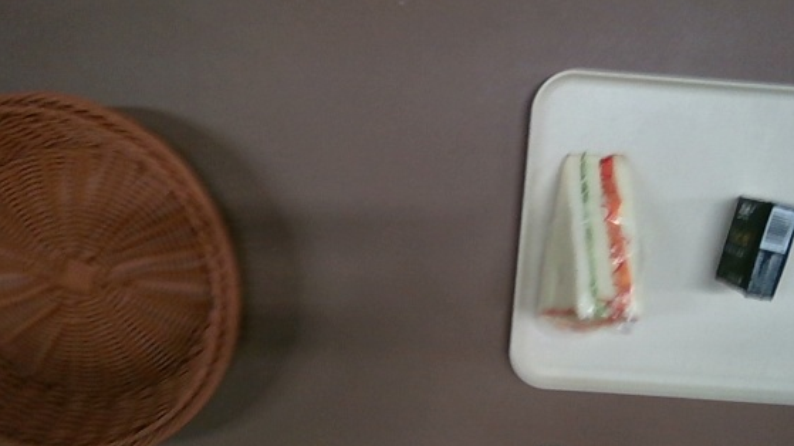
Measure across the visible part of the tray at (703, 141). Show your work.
Real size ≈ 27.2 cm
Edge pixels: (707, 399), (728, 81)
Size in the image = √((728 - 707)² + (399 - 81)²) = 319 px
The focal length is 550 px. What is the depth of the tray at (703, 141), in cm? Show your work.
Depth = focal length · real size / size in the image = 550 · 27.2 / 319 = 46.9 cm
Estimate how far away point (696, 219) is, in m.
0.461
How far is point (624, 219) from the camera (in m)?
0.419
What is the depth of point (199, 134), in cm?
45.5
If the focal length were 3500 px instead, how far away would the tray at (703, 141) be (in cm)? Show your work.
Depth = focal length · real size / size in the image = 3500 · 27.2 / 319 = 298.4 cm
